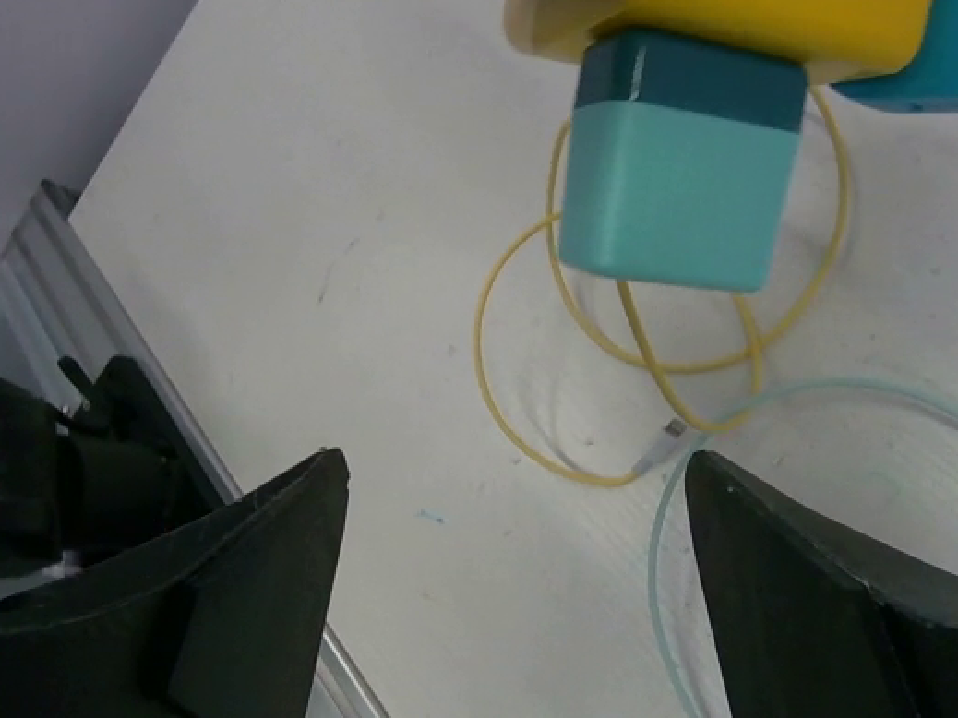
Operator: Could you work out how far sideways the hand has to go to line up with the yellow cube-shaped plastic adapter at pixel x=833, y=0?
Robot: 54mm right.
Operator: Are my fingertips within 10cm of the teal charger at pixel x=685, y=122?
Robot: Yes.
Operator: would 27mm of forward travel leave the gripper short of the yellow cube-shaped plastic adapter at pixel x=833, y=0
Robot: Yes.
